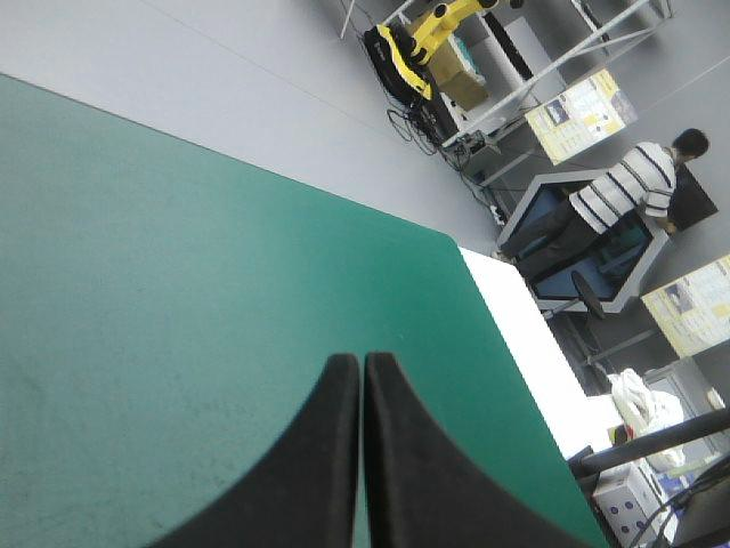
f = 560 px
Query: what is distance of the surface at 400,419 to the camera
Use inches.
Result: roughly 3.5 in
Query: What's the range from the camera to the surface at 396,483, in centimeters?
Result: roughly 7.1 cm
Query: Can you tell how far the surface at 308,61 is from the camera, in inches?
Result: roughly 131.4 in
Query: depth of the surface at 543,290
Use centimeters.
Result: roughly 409.4 cm
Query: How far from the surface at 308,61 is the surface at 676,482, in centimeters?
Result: roughly 277.0 cm
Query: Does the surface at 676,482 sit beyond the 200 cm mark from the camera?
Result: nope
